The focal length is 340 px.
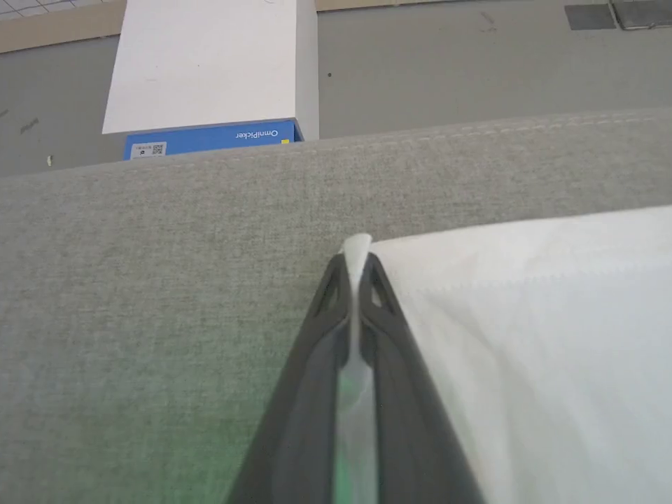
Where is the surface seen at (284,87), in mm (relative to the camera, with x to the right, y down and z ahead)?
(-56, -178, 368)

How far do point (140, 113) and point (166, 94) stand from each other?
36 millimetres

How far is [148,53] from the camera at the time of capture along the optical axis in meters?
0.395

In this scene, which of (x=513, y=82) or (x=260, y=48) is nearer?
(x=260, y=48)

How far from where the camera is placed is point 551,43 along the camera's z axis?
53.6 cm

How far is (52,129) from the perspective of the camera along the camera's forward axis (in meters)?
0.580

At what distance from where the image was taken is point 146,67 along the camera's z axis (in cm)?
39.1

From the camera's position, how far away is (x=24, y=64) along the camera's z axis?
0.614 metres

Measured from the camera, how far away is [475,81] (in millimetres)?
531

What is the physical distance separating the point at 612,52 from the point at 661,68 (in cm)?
8.0

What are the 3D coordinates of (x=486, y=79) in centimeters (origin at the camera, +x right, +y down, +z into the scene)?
(23.7, -27.4, 53.1)

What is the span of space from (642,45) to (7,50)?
1121 mm

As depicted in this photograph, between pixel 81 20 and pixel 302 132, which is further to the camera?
pixel 81 20

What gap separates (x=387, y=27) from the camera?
0.566m

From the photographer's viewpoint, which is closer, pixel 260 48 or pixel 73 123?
pixel 260 48

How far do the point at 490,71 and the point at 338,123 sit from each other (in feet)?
0.846

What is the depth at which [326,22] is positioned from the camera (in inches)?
22.65

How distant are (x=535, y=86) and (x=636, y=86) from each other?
0.159m

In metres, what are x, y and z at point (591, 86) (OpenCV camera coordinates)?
(0.400, -0.259, 0.514)

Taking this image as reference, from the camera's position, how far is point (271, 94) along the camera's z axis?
1.205 ft

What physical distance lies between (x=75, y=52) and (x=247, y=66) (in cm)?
46.9
